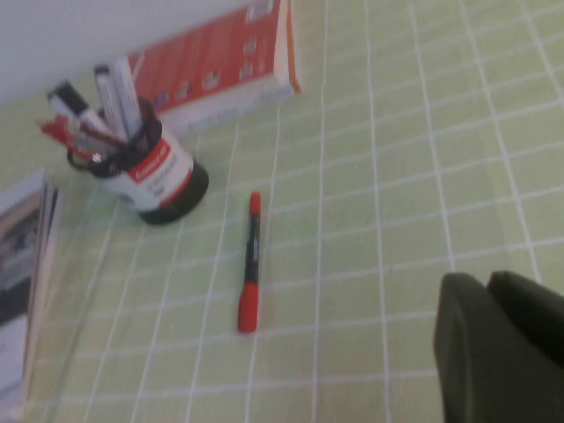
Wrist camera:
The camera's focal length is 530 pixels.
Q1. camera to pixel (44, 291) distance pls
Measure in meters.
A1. 0.534 m.

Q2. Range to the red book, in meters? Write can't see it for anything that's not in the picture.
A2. Around 0.607 m.

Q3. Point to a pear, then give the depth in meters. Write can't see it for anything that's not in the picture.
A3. can't see it

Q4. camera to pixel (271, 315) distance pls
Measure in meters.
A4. 0.393 m, roughly.

